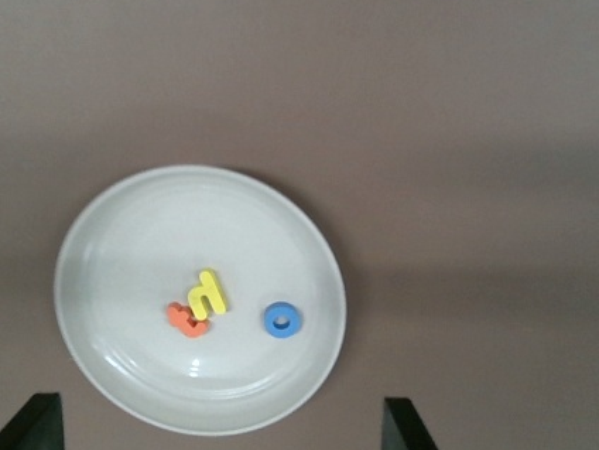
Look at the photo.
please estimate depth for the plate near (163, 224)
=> 367 mm
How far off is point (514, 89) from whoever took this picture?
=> 338 mm
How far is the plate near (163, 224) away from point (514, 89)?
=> 240 mm
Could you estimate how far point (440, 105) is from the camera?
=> 342 mm
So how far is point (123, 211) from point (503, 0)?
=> 269 mm
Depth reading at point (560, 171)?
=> 351 mm
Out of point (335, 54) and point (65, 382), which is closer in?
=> point (335, 54)
